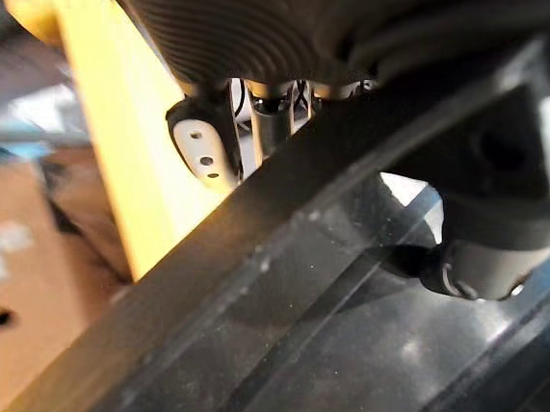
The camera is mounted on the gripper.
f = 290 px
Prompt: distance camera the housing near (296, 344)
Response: 90 mm.

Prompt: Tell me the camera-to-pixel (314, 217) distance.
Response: 60 mm.

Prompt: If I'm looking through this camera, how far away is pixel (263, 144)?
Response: 132 mm.

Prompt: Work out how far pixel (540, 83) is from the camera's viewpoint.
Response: 41 mm.

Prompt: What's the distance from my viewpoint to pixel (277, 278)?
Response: 78 mm.

